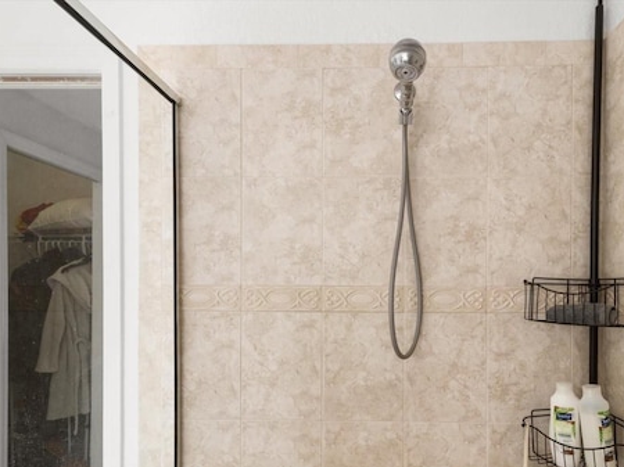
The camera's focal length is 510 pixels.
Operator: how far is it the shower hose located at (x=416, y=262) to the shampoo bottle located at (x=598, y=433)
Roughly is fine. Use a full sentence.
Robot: Measured in 3D, the distance from the shower hose located at (x=416, y=262) to the shampoo bottle located at (x=598, y=433) is 0.7 m.
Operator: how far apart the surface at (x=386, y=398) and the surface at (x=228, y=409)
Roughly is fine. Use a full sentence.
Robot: From the surface at (x=386, y=398) to the surface at (x=228, y=409) it is 0.5 m.
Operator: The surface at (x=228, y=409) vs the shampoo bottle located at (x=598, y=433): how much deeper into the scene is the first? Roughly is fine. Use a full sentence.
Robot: The surface at (x=228, y=409) is more remote from the camera than the shampoo bottle located at (x=598, y=433) by 0.2 m.
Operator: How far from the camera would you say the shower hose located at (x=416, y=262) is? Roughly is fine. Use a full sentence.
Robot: In camera coordinates, the shower hose located at (x=416, y=262) has a depth of 1.5 m.
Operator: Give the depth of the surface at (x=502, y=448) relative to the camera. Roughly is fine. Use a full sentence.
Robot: The surface at (x=502, y=448) has a depth from the camera of 1.5 m.
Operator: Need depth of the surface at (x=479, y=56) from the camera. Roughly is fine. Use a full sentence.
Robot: The surface at (x=479, y=56) has a depth from the camera of 1.5 m.
